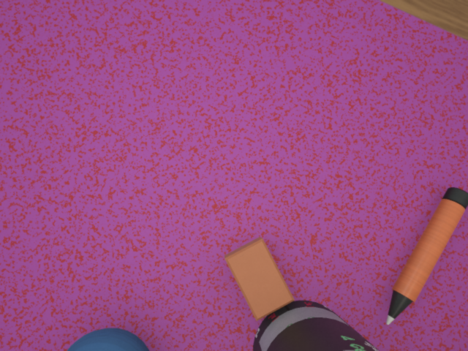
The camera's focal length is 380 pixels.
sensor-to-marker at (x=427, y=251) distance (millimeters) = 252
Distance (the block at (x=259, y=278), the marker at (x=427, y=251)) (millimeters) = 113
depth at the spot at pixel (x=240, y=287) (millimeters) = 240
